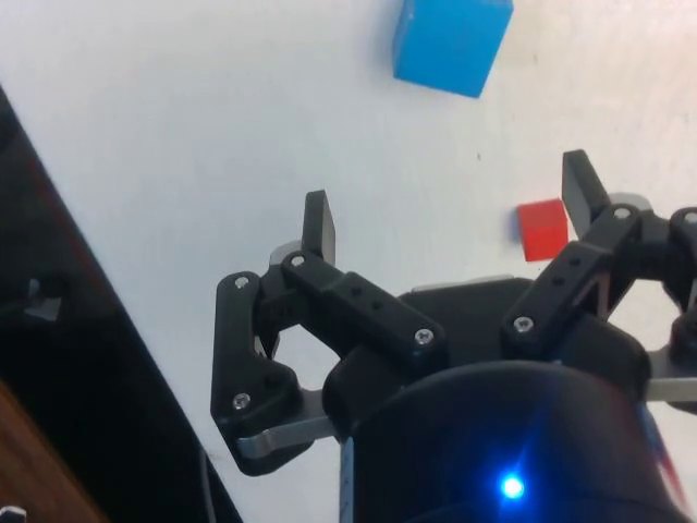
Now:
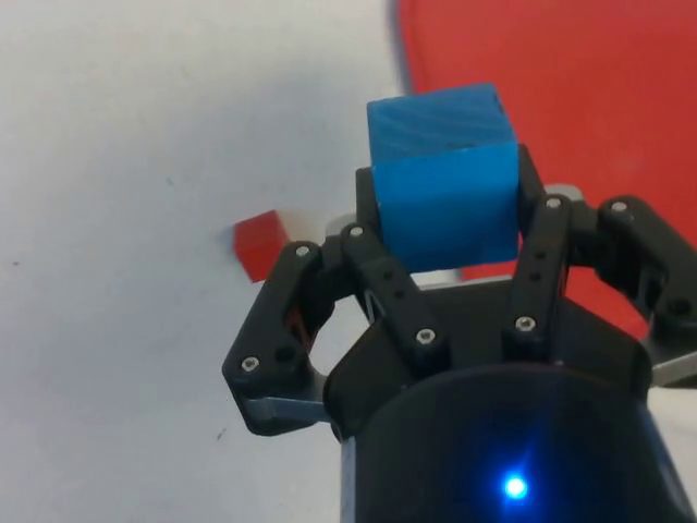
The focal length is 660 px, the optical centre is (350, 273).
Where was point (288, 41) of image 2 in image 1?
[640, 49]
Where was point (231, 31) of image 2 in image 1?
[594, 32]
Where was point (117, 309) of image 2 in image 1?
[384, 264]
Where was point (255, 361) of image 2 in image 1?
moved
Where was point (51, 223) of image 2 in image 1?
[364, 178]
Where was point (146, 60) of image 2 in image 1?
[508, 47]
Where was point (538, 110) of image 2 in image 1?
out of view
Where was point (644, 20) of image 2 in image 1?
out of view
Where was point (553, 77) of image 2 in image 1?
out of view
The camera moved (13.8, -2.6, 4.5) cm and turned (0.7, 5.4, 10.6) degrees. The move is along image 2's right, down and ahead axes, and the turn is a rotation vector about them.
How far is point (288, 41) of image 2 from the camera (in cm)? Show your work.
Match in image 1: (640, 49)
Lens distortion: small
Corrected for the turn = (640, 49) rotated by (-0.7, -5.4, -10.6) degrees = (525, 23)
Parallax in x = 525 − 288 = 237 px
Pixels from centre = 525 − 350 = 175 px
Depth = (focal length × move right − pixels from centre × move ahead) / parallax = (660 × 13.8 − 175 × 4.5) / 237 = (9108 − 787.5) / 237 = 8320.5 / 237 = 35.1 cm
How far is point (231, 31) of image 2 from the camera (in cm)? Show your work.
Match in image 1: (594, 32)
Lens distortion: small
Corrected for the turn = (594, 32) rotated by (-0.7, -5.4, -10.6) degrees = (479, 13)
Parallax in x = 479 − 231 = 248 px
Pixels from centre = 479 − 350 = 129 px
Depth = (focal length × move right − pixels from centre × move ahead) / parallax = (660 × 13.8 − 129 × 4.5) / 248 = (9108 − 580.5) / 248 = 8527.5 / 248 = 34.4 cm
